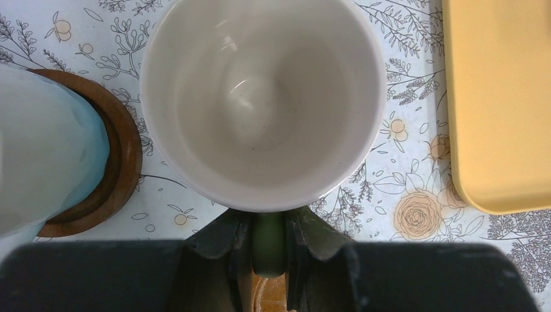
* **the yellow tray at (496,29) distance from fingertips:** 0.213 m.
* **L/R offset to the brown coaster at (106,201):** Left: 0.113 m.
